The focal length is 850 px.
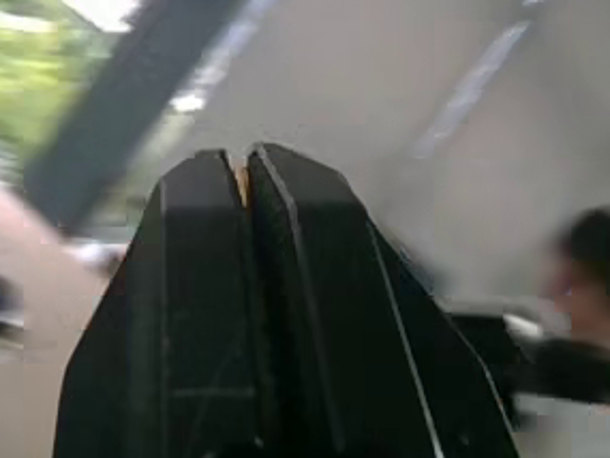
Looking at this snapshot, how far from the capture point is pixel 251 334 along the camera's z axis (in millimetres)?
67

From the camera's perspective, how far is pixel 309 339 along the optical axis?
6.6cm

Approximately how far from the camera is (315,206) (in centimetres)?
7.8

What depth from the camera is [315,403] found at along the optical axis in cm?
6.3

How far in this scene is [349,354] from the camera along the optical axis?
0.215 feet
